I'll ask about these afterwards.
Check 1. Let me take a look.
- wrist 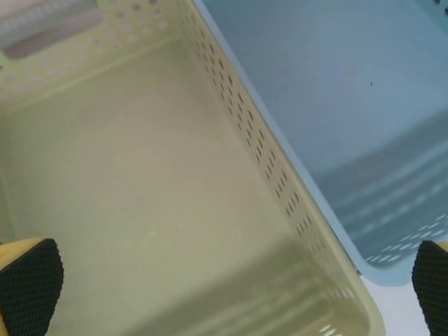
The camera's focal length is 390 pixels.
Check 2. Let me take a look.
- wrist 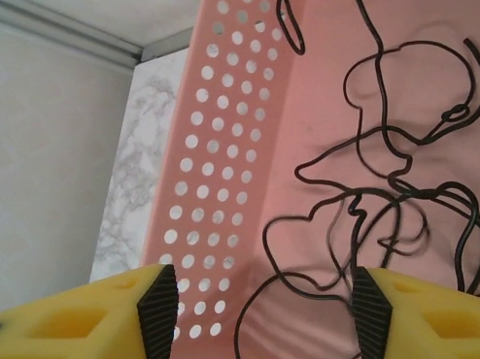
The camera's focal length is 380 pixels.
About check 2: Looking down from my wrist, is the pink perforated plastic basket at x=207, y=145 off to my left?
yes
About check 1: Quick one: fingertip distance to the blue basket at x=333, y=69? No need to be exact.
27 cm in a straight line.
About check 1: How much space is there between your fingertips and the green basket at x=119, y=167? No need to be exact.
My estimate: 24 cm.
